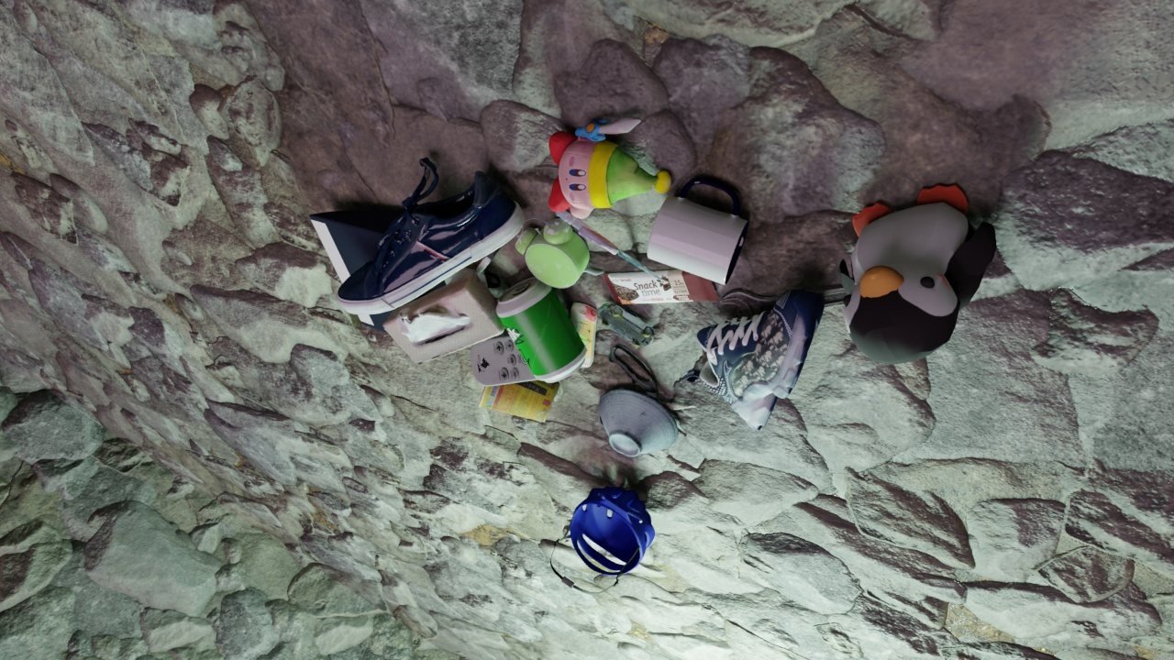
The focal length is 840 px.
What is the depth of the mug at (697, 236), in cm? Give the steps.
Opposite edges: (716, 178), (682, 271)
Physical size across the line of sight: about 11.5 cm
Size in the image = sqrt((716 - 682)^2 + (271 - 178)^2) = 99 px
Distance from the camera = focal length * physical size / size in the image = 840 * 11.5 / 99 = 97.6 cm
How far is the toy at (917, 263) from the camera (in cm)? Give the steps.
Opposite edges: (923, 188), (921, 358)
Physical size across the line of sight: about 17.0 cm
Size in the image = sqrt((923 - 921)^2 + (358 - 188)^2) = 170 px
Distance from the camera = focal length * physical size / size in the image = 840 * 17.0 / 170 = 84.0 cm
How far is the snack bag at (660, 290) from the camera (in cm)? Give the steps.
Opposite edges: (608, 288), (714, 285)
Physical size across the line of sight: about 14.1 cm
Size in the image = sqrt((714 - 608)^2 + (288 - 285)^2) = 106 px
Distance from the camera = focal length * physical size / size in the image = 840 * 14.1 / 106 = 111.7 cm
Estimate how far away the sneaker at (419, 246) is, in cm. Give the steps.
Opposite edges: (480, 170), (390, 312)
Physical size across the line of sight: about 22.5 cm
Size in the image = sqrt((480 - 390)^2 + (312 - 170)^2) = 168 px
Distance from the camera = focal length * physical size / size in the image = 840 * 22.5 / 168 = 112.5 cm
